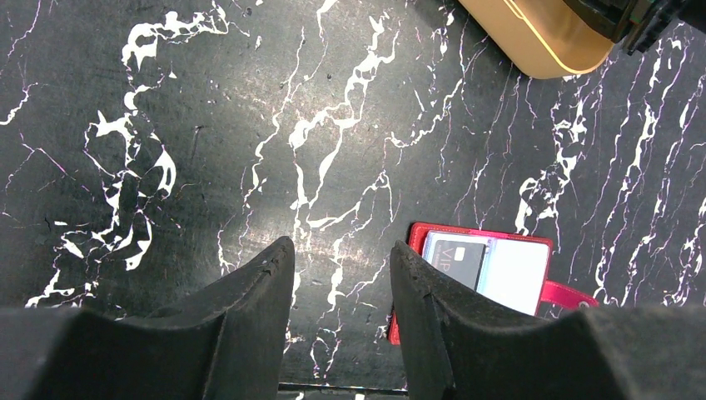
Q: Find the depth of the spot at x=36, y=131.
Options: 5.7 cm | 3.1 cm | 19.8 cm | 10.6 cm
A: 19.8 cm
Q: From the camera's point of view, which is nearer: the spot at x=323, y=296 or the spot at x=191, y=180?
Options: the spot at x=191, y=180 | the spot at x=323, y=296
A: the spot at x=191, y=180
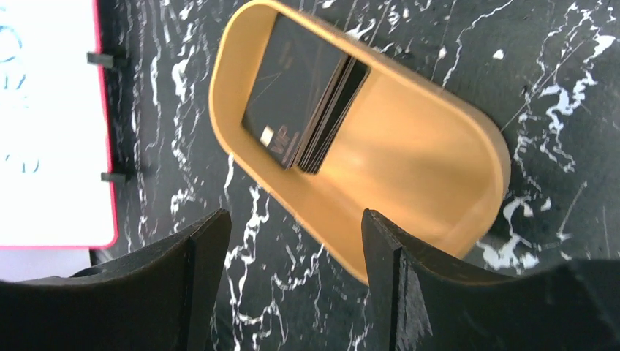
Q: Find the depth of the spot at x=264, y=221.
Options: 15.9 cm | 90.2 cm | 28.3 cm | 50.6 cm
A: 28.3 cm
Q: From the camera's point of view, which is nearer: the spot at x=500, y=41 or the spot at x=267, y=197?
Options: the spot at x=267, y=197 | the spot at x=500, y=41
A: the spot at x=500, y=41
